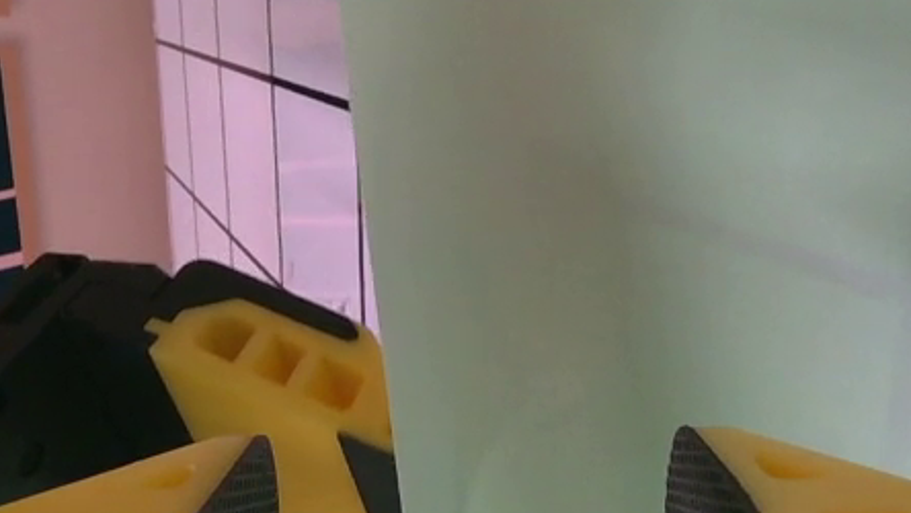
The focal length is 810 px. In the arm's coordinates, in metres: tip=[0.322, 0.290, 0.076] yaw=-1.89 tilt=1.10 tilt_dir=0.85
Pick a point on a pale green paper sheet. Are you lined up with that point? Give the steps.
Pale green paper sheet: pixel (735, 126)
Going straight down, the gripper lands at: (838, 372)
Error right in the image ≈ -0.020 m
Error up in the image ≈ 0.037 m
Image right, in the arm's axes = (cos(yaw), sin(yaw)) = (cos(-1.89), sin(-1.89)) = (-0.314, -0.949)
Image up, in the arm's axes = (-sin(yaw), cos(yaw)) = (0.949, -0.314)
Move = error right · image right + error up · image up = -0.020 · (-0.314, -0.949) + 0.037 · (0.949, -0.314) = (0.041, 0.007) m
Goal = tip + move = (0.322, 0.290) + (0.041, 0.007) = (0.363, 0.297) m
Length of the move = √(0.041² + 0.007²) = 0.042 m
Lined up (within 0.02 m)? 0.042 ≥ 0.02, so no
